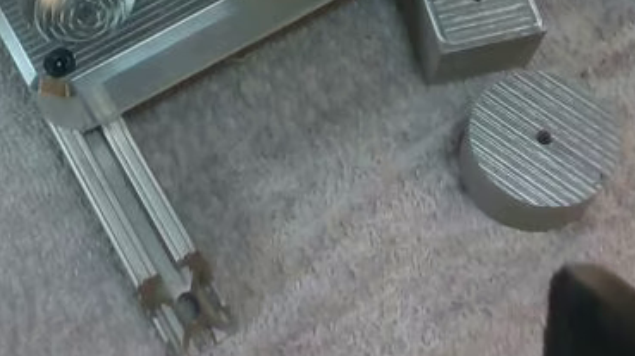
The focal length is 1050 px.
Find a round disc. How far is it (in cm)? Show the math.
Pixel: (537, 148)
Edges: (499, 220), (569, 84)
Size in pixels = √((569 − 499)² + (220 − 84)²) = 153 px
Real size ≈ 5.1 cm
Depth = focal length × real size ÷ size in pixels = 1050 × 5.1 ÷ 153 = 35.0 cm
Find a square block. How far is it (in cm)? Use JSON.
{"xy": [474, 12], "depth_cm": 36.1}
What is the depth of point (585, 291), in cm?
9.1
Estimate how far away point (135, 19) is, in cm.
33.8
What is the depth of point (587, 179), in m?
0.335
